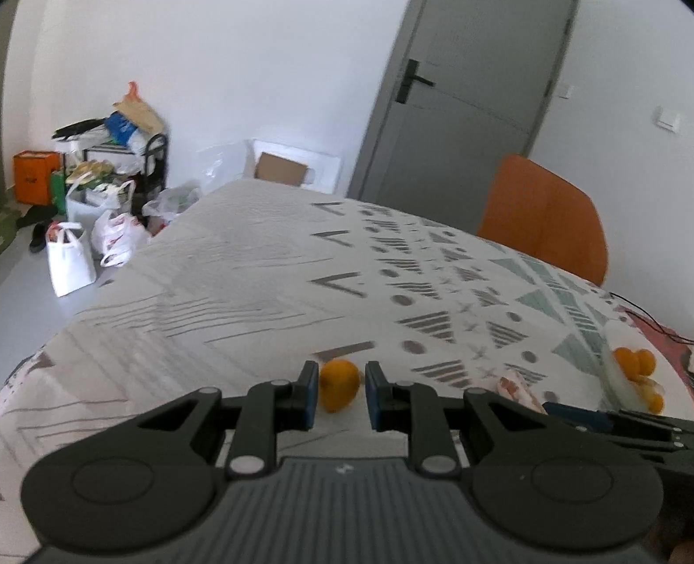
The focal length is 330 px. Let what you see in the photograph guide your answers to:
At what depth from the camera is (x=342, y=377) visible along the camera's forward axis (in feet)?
0.485

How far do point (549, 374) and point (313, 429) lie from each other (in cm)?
22.1

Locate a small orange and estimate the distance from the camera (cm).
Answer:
(340, 387), 14.8 cm

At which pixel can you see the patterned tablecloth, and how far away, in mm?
(241, 279), 238 mm

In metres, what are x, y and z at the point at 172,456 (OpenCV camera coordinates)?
(-0.037, 0.037, 0.055)

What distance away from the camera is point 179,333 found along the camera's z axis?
0.581ft

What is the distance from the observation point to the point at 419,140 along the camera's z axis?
4.925 ft

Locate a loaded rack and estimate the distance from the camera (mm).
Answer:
(105, 182), 1183 mm

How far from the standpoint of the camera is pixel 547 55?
47.08 inches

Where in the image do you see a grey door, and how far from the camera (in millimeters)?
[457, 108], 1406 millimeters

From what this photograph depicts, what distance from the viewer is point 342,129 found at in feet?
4.866

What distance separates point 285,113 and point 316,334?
1508 millimetres

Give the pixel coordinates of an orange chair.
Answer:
[545, 218]

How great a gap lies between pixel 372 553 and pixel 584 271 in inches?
37.94

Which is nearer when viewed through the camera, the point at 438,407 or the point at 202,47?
the point at 438,407

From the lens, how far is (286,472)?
55 millimetres

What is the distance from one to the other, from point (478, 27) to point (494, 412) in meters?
1.796

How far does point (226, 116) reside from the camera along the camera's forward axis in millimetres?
1405

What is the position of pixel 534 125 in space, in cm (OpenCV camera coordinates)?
(102.2, -86.4, 142.9)

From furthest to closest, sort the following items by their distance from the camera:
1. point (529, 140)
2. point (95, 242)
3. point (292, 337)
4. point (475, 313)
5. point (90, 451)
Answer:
1. point (529, 140)
2. point (95, 242)
3. point (475, 313)
4. point (292, 337)
5. point (90, 451)

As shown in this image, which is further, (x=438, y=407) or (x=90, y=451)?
(x=438, y=407)

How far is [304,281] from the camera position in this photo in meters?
0.259
